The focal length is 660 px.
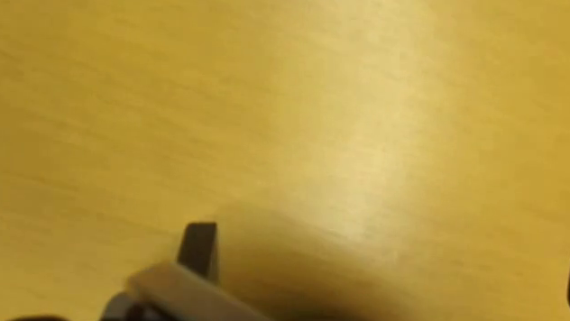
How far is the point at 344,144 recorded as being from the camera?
1.021 feet

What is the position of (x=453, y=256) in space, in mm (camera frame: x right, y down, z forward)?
(84, 48, 335)

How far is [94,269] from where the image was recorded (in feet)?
1.004

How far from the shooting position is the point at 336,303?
330 mm

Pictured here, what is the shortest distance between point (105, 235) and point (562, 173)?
22.4 centimetres

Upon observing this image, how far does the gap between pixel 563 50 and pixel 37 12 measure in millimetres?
240

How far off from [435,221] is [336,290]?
59 mm

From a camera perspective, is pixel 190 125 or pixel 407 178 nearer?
pixel 190 125

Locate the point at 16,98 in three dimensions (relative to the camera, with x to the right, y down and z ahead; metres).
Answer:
(-0.116, -0.027, 0.284)

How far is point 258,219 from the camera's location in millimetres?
314

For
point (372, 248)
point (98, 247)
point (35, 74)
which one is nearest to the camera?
point (35, 74)

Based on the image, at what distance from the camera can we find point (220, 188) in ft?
1.009

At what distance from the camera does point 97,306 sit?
31.0 centimetres

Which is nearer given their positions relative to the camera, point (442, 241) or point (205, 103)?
point (205, 103)

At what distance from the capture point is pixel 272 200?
313mm

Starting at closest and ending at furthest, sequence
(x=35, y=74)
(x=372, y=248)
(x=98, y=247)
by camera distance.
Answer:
(x=35, y=74)
(x=98, y=247)
(x=372, y=248)

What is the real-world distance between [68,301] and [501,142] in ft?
0.718

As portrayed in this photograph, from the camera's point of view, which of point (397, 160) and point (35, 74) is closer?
point (35, 74)

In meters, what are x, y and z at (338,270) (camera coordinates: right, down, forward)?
(0.026, 0.054, 0.327)

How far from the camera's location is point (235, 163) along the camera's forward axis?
0.306m

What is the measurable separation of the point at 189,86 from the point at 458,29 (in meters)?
0.126

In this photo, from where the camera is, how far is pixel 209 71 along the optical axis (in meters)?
0.294

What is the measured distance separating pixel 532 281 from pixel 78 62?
0.817 ft
